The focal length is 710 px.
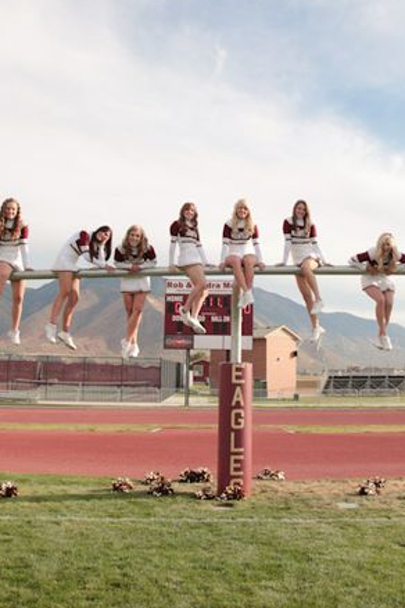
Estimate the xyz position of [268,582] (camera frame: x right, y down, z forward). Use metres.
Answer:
(0.70, 2.91, 7.79)

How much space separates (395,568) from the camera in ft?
27.1

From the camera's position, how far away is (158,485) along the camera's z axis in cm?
1313

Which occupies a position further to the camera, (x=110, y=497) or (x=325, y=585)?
(x=110, y=497)

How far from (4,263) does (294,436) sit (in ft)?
57.5

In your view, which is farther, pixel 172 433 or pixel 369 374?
pixel 369 374

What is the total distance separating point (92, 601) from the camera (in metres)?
7.18

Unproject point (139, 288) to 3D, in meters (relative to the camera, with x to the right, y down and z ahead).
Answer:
(-0.78, -0.20, 8.85)

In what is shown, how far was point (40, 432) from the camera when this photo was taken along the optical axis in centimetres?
2597

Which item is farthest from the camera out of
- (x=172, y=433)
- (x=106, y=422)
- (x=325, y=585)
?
(x=106, y=422)

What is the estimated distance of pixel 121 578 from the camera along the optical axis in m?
7.90

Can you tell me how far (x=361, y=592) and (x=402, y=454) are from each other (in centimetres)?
1368

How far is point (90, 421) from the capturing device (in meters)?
31.4

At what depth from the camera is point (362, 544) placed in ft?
30.6

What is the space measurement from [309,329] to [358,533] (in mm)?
3230

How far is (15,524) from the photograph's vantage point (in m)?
10.4

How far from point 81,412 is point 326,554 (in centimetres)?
2899

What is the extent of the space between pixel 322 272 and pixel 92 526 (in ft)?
16.0

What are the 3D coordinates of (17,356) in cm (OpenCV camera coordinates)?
(-1522, 421, 5984)

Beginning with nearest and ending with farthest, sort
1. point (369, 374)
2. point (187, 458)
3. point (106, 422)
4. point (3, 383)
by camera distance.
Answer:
point (187, 458), point (106, 422), point (3, 383), point (369, 374)

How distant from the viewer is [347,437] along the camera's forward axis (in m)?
24.5

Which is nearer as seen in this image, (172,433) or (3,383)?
(172,433)

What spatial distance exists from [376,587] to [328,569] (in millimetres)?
739
